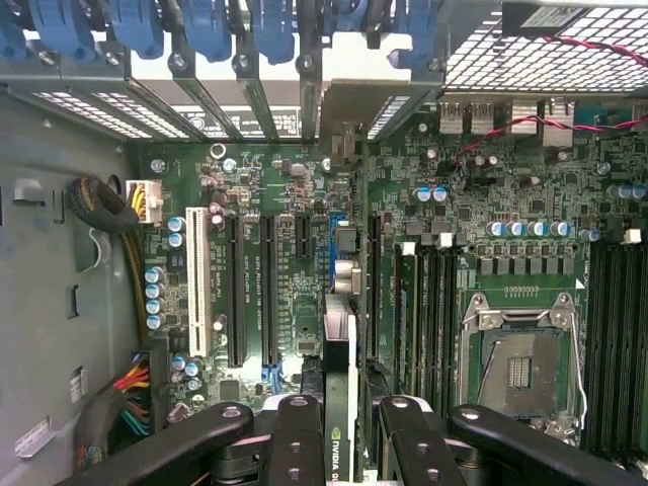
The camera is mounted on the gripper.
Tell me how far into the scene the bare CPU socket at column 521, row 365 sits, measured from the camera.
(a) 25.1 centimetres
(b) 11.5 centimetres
(a)

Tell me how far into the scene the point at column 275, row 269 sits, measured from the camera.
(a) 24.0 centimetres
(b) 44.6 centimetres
(a)

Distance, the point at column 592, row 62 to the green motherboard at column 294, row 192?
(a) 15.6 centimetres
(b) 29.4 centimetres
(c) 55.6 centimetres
(a)

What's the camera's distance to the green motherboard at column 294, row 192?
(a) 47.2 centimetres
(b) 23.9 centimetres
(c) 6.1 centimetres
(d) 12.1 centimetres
(b)

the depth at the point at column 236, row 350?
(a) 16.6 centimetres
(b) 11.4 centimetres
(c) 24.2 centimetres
(c)

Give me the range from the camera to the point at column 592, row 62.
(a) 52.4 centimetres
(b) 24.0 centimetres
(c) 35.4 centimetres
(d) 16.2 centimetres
(d)

